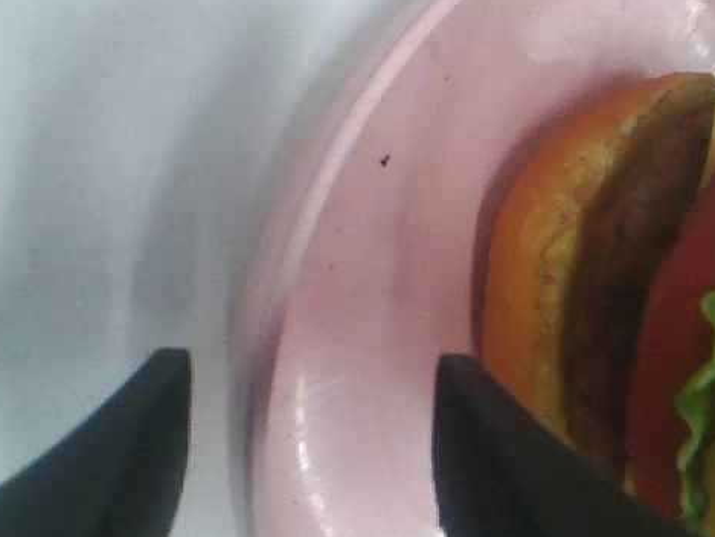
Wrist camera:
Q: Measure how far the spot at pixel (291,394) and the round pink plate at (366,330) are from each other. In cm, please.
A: They're about 1.9 cm apart.
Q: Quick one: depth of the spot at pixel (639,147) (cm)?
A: Around 15.1 cm.
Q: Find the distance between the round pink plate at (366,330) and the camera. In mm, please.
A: 153 mm or so.
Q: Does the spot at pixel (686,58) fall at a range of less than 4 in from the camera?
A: No.
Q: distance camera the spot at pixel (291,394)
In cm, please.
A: Somewhere near 14.8 cm.
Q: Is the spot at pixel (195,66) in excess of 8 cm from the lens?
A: Yes.
